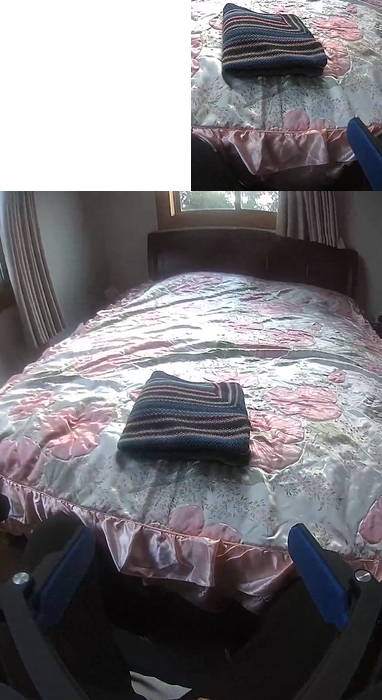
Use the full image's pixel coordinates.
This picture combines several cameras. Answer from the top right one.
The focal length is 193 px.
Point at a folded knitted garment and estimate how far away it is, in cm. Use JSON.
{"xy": [270, 42], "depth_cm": 48.7}
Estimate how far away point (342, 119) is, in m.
0.44
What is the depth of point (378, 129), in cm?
43.0
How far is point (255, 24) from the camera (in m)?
0.52
